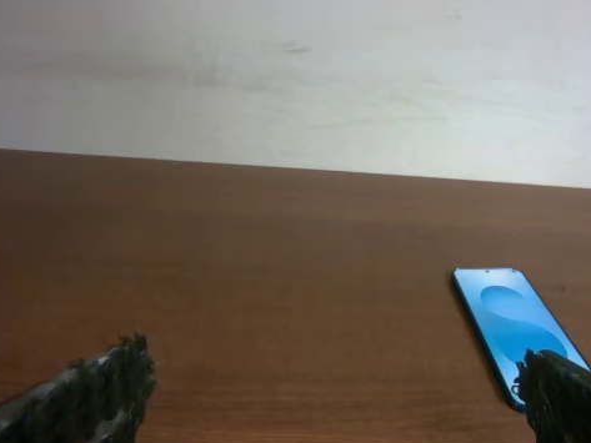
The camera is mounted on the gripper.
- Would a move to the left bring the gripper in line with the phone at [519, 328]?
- Nope.
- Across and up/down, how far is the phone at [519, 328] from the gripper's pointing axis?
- It's 5.9 in to the right and 6.3 in down.
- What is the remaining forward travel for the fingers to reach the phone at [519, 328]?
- 7.9 in in the pointing direction.
